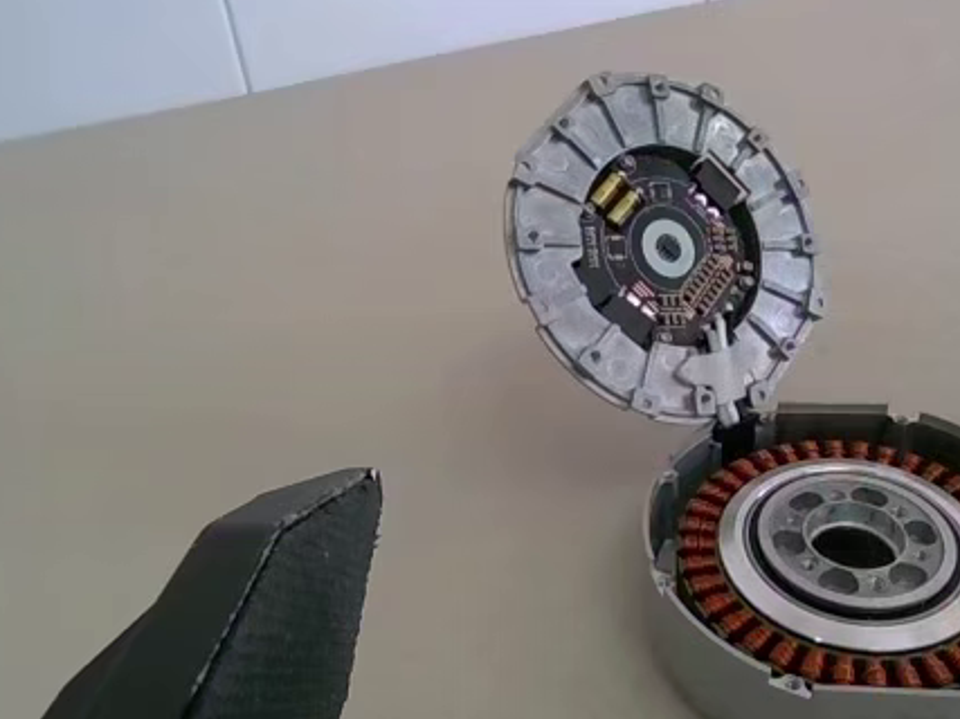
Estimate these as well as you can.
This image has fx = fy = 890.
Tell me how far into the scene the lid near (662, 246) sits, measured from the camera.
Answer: 22.4cm
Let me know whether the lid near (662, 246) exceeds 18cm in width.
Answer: No
